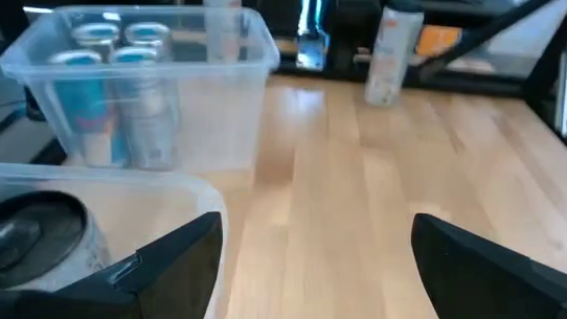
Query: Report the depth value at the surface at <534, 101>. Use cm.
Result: About 64.6 cm
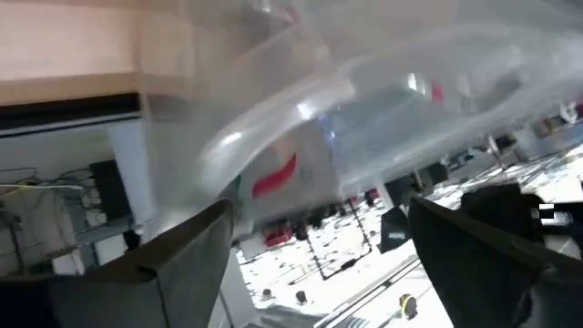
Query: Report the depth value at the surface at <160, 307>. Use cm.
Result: About 6.2 cm
